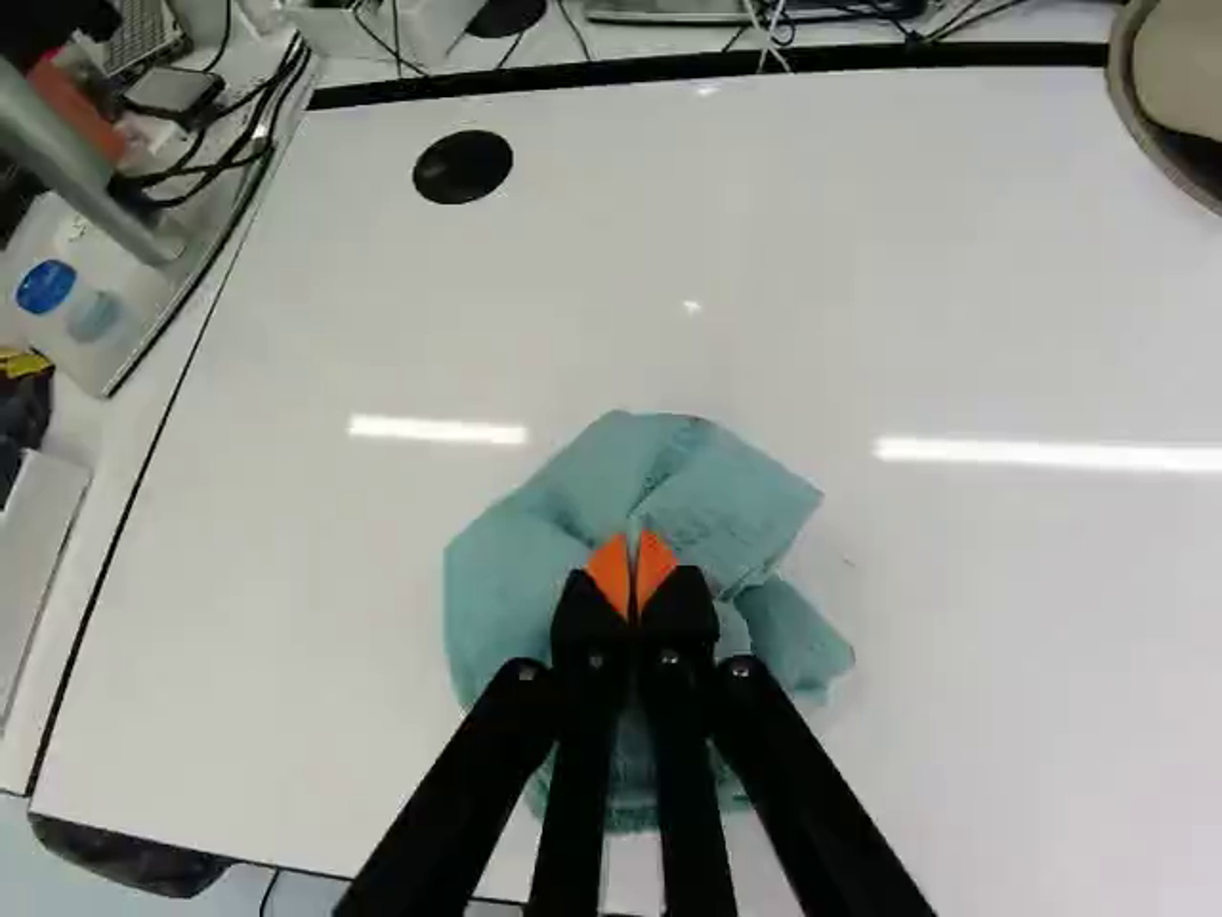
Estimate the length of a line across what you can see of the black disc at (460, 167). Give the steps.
True size ≈ 8.4 cm
Edges: (415, 183), (511, 151)
Size in the image = √((511 − 415)² + (183 − 151)²) = 101 px
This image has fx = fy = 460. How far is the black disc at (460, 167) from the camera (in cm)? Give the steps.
Distance = focal length × true size / size in the image = 460 × 8.4 / 101 = 38.3 cm
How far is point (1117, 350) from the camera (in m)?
0.266
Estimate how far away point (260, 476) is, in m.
0.289
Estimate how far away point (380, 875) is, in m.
0.080
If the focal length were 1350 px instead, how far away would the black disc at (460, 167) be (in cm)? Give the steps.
Distance = focal length × true size / size in the image = 1350 × 8.4 / 101 = 112.3 cm
